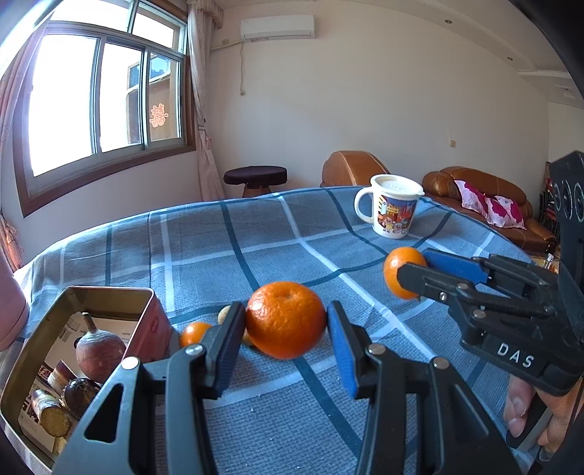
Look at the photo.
[request] Find the distance between point <245, 64> and the camera.
[reply] 1783 millimeters
[request] Say the depth of point <152, 339>.
[reply] 154 millimeters
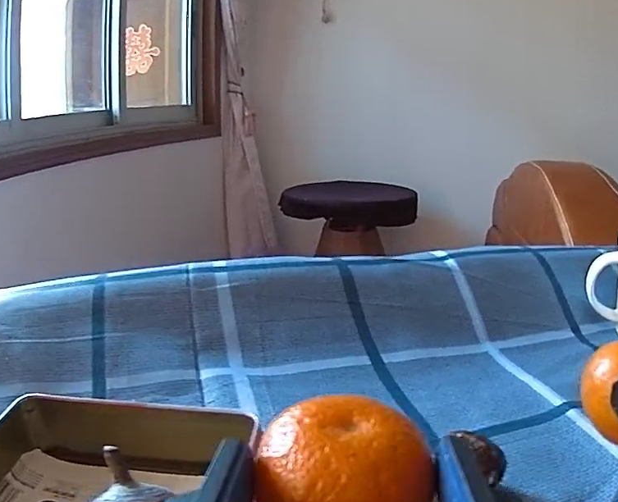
[request] Find the distance between point <462, 194> and the camera.
[reply] 2433 millimeters
[request] Say the depth of point <473, 184>.
[reply] 2402 millimeters
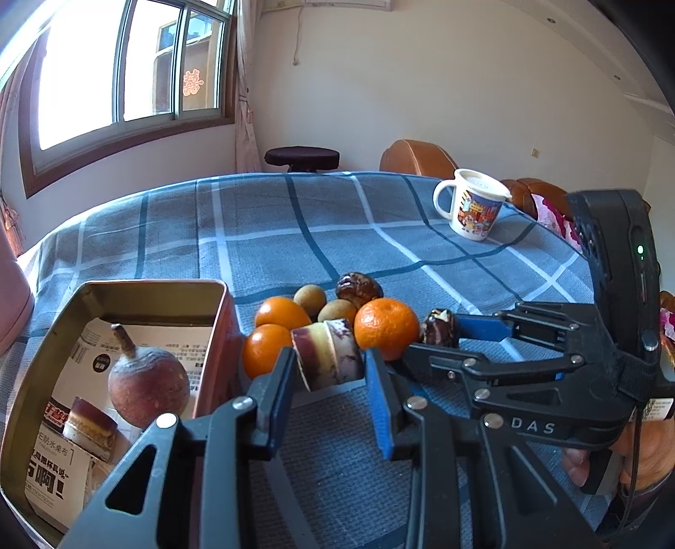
[request] Find the distance between point <347, 494> and the camera.
[reply] 104 millimeters
[request] Say the depth of point <388, 240>.
[reply] 332 millimeters
